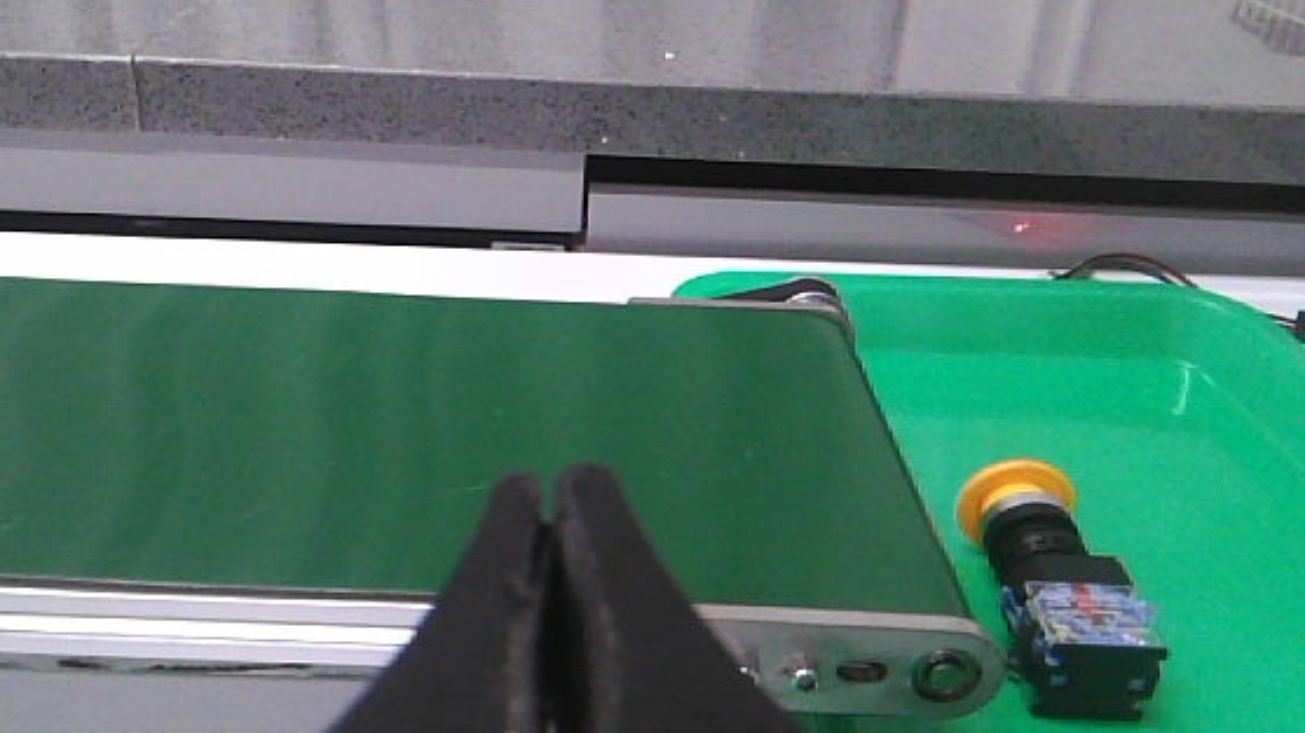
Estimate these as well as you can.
Prompt: 2 centimeters wide hole, the button pass or not
A. No
B. Yes
Response: A

Prompt: Next: overall length of the button.
A. 12.3 centimeters
B. 26.8 centimeters
C. 8.4 centimeters
D. 18.2 centimeters
Response: C

Prompt: Pick the farther one: the button or the green tray.
A. the button
B. the green tray
Response: B

